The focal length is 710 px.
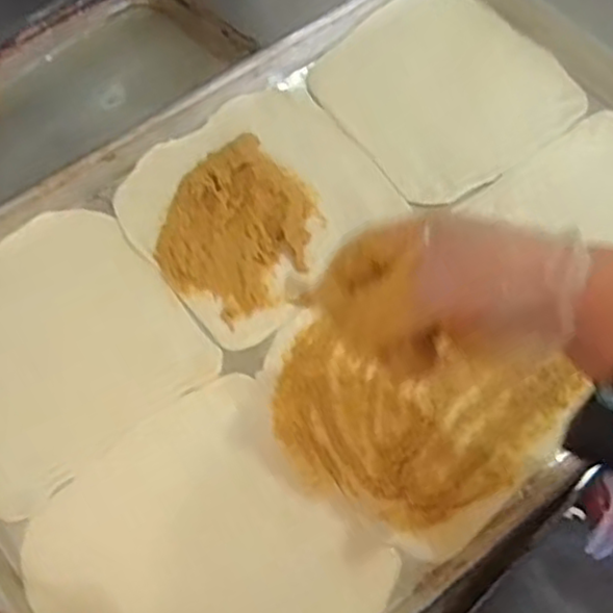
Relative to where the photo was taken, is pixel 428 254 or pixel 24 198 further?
pixel 24 198

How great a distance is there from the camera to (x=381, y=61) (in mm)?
622

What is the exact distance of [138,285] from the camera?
0.53m

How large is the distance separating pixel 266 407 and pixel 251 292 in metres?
0.09

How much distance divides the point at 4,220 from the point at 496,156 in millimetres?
379

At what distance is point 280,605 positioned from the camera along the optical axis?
0.41 meters

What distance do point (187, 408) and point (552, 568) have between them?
41.74 inches

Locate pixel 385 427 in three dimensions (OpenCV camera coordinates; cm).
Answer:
(5.3, 8.2, 46.7)

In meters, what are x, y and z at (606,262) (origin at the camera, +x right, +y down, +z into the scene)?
(0.138, -0.018, 0.330)

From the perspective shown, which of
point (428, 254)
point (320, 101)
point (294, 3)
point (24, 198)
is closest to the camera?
point (428, 254)

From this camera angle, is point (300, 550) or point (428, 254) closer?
point (428, 254)

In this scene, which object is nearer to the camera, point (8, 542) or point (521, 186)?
point (8, 542)

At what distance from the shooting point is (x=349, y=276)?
38.9 cm

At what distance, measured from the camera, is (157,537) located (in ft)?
1.41

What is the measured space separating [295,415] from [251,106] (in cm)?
27.1

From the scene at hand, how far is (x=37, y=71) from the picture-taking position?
693mm

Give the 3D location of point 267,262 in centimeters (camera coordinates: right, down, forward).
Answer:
(-2.8, -2.9, 52.9)

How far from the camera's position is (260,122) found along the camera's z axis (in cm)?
59.9

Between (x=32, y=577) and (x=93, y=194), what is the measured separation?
289 millimetres

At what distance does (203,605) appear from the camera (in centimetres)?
41.0

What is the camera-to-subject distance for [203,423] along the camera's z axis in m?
0.47

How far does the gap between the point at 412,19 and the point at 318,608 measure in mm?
493

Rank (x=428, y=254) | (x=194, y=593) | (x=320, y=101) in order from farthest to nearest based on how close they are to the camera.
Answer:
(x=320, y=101) → (x=194, y=593) → (x=428, y=254)
